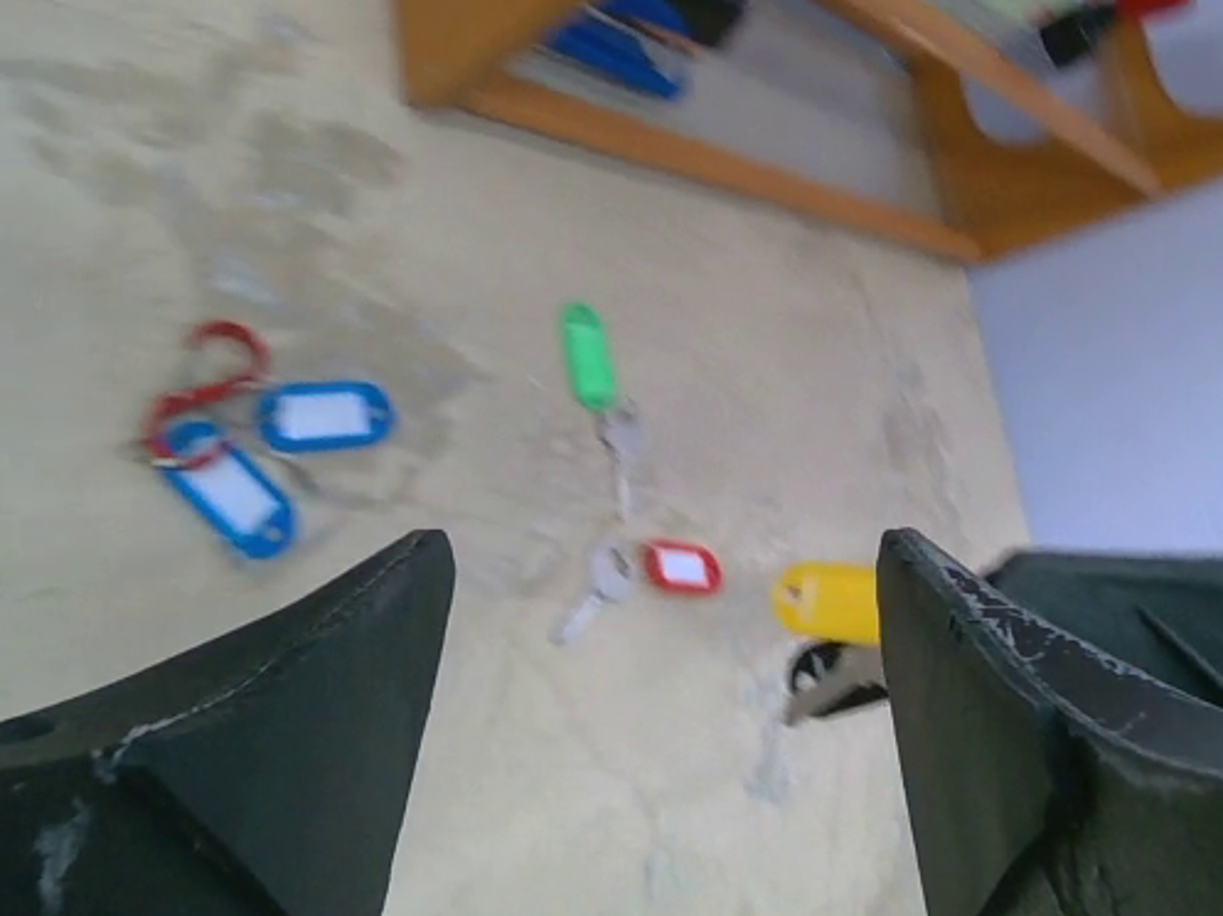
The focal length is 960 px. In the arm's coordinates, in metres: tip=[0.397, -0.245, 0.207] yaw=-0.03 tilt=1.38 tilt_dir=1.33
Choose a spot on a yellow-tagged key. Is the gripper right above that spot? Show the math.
Yellow-tagged key: at (828, 602)
Where the gripper would land: (174, 687)
Error right in the picture ≈ 0.115 m
Error up in the picture ≈ 0.021 m
Picture right, in the arm's axes = (cos(yaw), sin(yaw)) = (cos(-0.03), sin(-0.03)) = (1.000, -0.030)
Picture up, in the arm's axes = (-sin(yaw), cos(yaw)) = (0.030, 1.000)
Move = error right × picture right + error up × picture up = 0.115 × (1.000, -0.030) + 0.021 × (0.030, 1.000) = (0.116, 0.018) m
New position = tip + move = (0.397, -0.245) + (0.116, 0.018) = (0.513, -0.227) m
Length of the move = √(0.116² + 0.018²) = 0.117 m
Lined up (within 0.02 m)? 0.117 ≥ 0.02, so no
